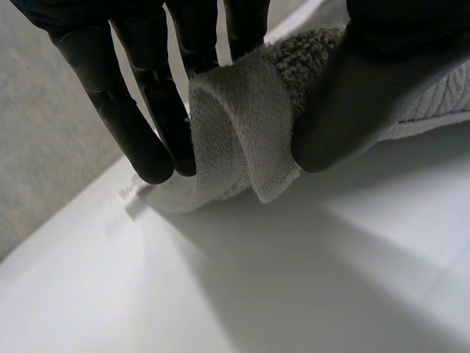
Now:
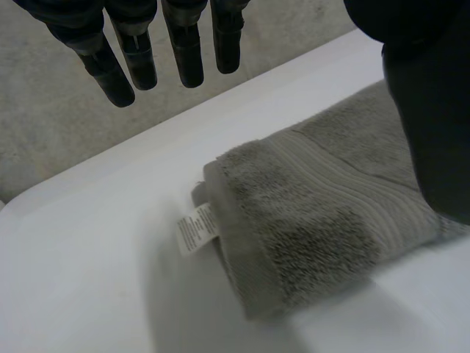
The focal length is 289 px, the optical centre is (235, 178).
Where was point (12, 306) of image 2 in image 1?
out of view
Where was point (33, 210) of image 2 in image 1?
[16, 277]
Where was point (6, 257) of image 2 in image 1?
out of view
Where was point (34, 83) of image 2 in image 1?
out of view
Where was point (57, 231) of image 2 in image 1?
[38, 301]
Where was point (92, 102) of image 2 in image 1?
[56, 143]
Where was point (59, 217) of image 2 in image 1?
[40, 282]
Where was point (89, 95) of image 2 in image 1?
[50, 137]
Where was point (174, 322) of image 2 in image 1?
out of view
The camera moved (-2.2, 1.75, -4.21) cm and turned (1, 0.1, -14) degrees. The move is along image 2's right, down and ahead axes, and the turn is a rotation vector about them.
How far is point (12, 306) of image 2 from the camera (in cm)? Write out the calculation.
Same point in image 1: out of view, so can't triangulate
Estimated depth ~ 24.4 cm
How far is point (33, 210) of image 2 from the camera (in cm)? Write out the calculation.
Same point in image 1: (16, 277)
Lens distortion: small
Without the rotation = (16, 277) rotated by (-1, -0.1, 14) degrees = (-4, 226)
Shift in x = -4 - 33 = -37 px
Pixels from centre = -4 - 235 = -239 px
Depth = (focal length * move right - pixels from centre * move ahead) / shift = (289 * (-2.2) - (-239) * (-4.21)) / (-37) = (-635.8 - 1006.19) / (-37) = -1641.99 / (-37) = 44.4 cm
